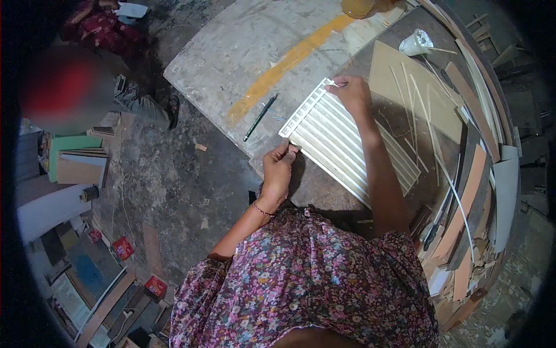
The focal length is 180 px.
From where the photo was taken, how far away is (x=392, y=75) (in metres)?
0.329

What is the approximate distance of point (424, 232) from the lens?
40.3 centimetres

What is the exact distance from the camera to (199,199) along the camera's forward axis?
4.445 ft

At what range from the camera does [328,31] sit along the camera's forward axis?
1.207 feet

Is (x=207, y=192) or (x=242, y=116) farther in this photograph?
(x=207, y=192)

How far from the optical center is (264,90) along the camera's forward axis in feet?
1.336

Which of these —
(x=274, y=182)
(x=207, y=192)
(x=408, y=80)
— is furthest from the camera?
(x=207, y=192)

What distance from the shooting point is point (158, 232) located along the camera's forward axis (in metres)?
1.492

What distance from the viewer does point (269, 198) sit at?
29.8 cm

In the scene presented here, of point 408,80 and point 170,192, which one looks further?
point 170,192

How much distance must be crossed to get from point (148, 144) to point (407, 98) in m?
1.882

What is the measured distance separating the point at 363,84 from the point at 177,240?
6.241 ft

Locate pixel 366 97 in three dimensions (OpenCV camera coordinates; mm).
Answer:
(145, -152, 279)

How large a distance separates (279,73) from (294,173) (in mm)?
261

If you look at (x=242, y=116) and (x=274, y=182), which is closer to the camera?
(x=274, y=182)

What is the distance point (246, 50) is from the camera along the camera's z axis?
15.10 inches

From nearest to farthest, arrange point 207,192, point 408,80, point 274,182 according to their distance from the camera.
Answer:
point 274,182 → point 408,80 → point 207,192

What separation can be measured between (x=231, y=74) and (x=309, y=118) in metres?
0.250

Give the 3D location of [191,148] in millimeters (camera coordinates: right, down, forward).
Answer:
(-789, -257, 1291)

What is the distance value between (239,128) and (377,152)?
1.063ft

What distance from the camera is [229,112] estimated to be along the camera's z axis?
16.45 inches

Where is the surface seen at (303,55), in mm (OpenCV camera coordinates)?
(40, -329, 388)

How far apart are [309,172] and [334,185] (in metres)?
0.064
